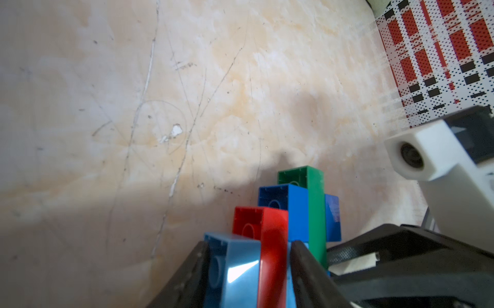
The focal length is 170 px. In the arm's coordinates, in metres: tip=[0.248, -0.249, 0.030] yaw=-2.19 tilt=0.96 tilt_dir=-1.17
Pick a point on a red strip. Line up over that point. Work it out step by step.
Red strip: pixel (269, 240)
Spot straight below the gripper: (249, 250)
Offset right in the picture ≈ 0.005 m
Offset up in the picture ≈ 0.006 m
Picture right, in the arm's axes = (cos(yaw), sin(yaw)) = (cos(-2.19), sin(-2.19)) = (-0.580, -0.814)
Picture up, in the arm's axes = (-sin(yaw), cos(yaw)) = (0.814, -0.580)
Move = offset right × picture right + offset up × picture up = 0.005 × (-0.580, -0.814) + 0.006 × (0.814, -0.580) = (0.002, -0.008) m
New position = tip + move = (0.248, -0.249) + (0.002, -0.008) = (0.250, -0.257) m
Distance to move = √(0.002² + (-0.008)²) = 0.008 m
Lined up before moving (within 0.02 m)? 0.008 < 0.02, so yes
